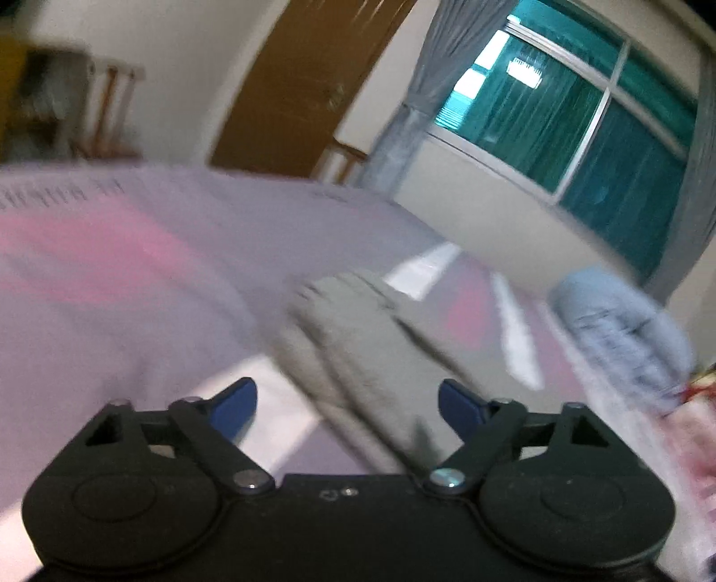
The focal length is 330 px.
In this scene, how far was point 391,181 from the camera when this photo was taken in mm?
1558

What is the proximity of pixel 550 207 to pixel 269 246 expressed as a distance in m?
1.650

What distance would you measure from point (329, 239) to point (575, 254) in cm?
160.1

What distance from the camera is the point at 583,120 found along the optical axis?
4.225ft

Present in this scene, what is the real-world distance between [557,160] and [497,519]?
1.912m

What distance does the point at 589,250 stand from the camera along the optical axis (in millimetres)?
1449

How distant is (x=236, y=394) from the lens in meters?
0.120

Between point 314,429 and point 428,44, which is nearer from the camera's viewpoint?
point 314,429

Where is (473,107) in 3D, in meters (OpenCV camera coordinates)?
(0.652, -1.056, 1.467)

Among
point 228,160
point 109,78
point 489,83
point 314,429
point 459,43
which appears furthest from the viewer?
point 228,160

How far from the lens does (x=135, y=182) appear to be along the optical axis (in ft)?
0.965

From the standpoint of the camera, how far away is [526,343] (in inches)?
20.66

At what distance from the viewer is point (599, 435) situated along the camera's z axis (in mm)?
69

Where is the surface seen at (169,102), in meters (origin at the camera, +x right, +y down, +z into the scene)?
(-1.039, -1.155, 1.428)

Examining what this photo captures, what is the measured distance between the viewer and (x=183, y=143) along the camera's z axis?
1.722 meters

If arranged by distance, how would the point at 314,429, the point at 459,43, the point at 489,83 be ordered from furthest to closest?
1. the point at 489,83
2. the point at 459,43
3. the point at 314,429

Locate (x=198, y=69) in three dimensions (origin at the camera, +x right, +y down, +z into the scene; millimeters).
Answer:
(-892, -1369, 1419)

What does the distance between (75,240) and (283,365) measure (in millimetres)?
184

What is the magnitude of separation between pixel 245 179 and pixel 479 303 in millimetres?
474

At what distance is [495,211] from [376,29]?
123.3cm

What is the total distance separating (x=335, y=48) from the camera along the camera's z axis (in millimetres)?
1477

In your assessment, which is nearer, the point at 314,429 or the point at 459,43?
the point at 314,429
